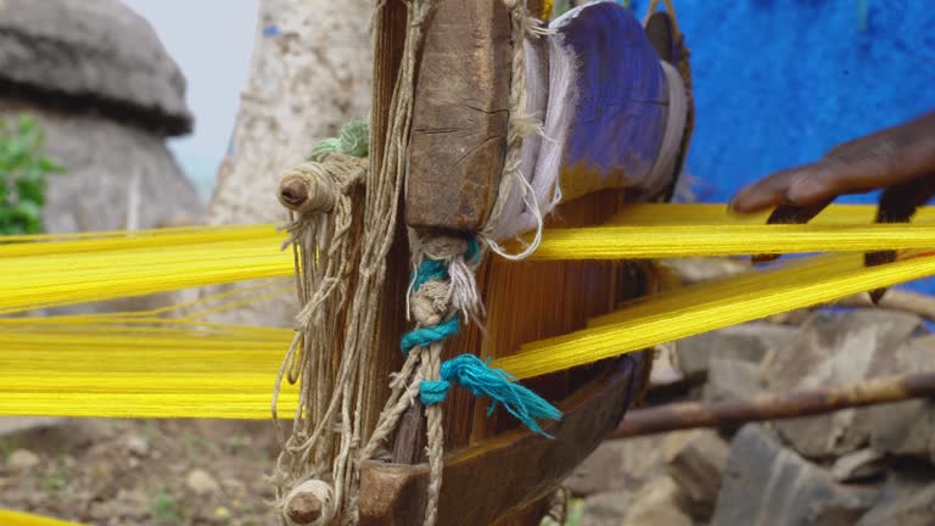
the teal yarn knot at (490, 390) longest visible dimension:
61 mm
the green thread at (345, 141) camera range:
687 mm
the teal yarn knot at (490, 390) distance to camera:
654 mm
